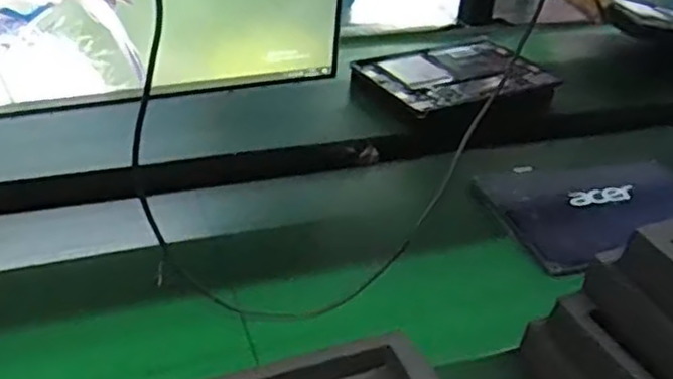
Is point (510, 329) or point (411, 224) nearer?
point (510, 329)

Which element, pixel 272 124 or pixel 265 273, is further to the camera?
pixel 272 124

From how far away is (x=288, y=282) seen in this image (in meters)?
0.63

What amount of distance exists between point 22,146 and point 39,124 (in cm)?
3.1

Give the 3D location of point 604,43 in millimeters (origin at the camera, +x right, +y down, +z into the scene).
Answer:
(463, -251, 1215)

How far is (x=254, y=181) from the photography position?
756 millimetres

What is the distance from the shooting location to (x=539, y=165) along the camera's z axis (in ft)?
2.58

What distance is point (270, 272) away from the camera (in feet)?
2.09

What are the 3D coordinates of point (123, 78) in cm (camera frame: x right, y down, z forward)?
(-19.9, -10.4, 65.8)

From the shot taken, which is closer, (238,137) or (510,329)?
(510,329)

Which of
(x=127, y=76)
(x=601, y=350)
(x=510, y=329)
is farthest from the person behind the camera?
(x=127, y=76)

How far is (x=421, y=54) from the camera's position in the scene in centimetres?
100.1

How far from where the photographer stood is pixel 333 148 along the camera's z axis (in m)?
0.80

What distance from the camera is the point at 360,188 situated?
75.7 centimetres

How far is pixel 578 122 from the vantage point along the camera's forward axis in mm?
934

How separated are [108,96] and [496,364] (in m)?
0.42

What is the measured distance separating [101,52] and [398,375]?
0.39 meters

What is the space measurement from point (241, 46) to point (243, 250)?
0.19 meters

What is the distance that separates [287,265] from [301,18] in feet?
0.78

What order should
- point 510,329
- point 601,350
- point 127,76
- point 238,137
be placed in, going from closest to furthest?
point 601,350 < point 510,329 < point 127,76 < point 238,137

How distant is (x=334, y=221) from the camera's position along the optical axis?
2.354 feet

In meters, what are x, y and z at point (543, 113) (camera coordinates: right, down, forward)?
(0.275, -0.101, 0.936)

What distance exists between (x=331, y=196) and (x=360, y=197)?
1.18 inches
